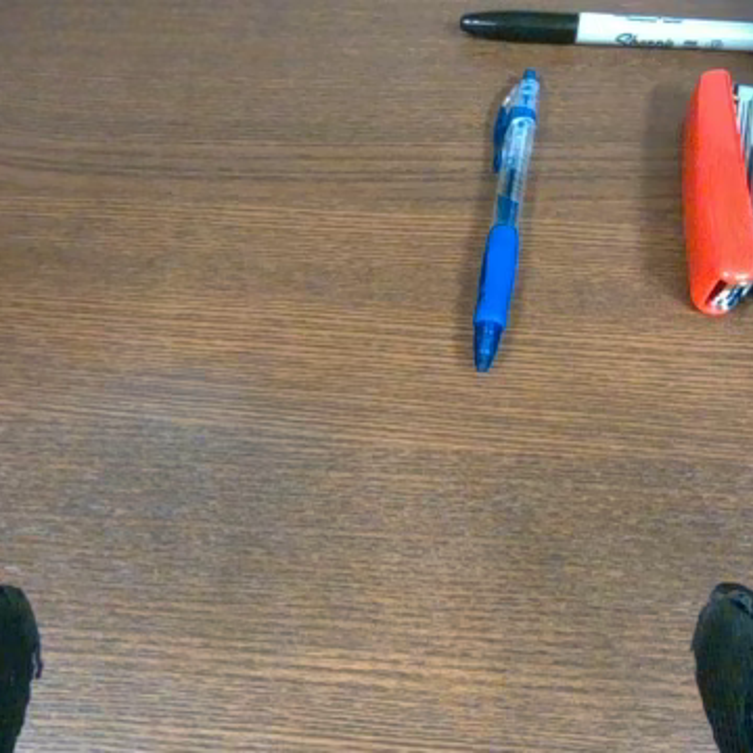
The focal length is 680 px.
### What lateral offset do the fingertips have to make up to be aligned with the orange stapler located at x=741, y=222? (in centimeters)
12.2 centimeters to the right

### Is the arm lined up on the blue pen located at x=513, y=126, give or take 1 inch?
no

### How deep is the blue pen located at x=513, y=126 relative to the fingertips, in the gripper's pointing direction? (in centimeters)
21.4 centimeters

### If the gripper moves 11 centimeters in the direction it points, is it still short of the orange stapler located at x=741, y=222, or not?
yes

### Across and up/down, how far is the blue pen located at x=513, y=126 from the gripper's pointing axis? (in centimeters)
5.5 centimeters to the right and 4.4 centimeters up

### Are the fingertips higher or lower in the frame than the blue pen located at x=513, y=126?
lower

